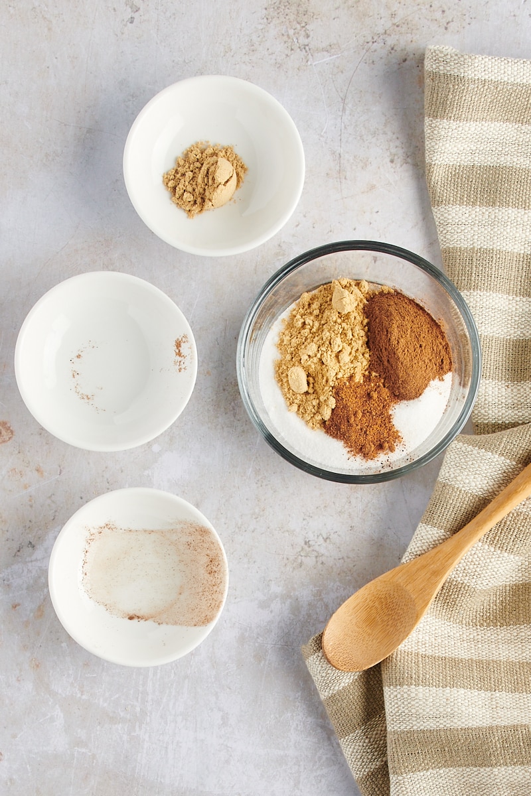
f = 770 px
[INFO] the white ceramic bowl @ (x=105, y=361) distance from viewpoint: 38.8 cm
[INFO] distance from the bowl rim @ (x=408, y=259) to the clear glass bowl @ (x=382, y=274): 1.9 cm
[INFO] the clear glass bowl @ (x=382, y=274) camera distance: 39.3 cm
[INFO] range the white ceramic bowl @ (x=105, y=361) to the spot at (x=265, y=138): 13.9 cm
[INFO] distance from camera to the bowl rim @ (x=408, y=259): 37.9 cm
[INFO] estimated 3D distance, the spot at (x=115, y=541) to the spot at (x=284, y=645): 10.3 cm
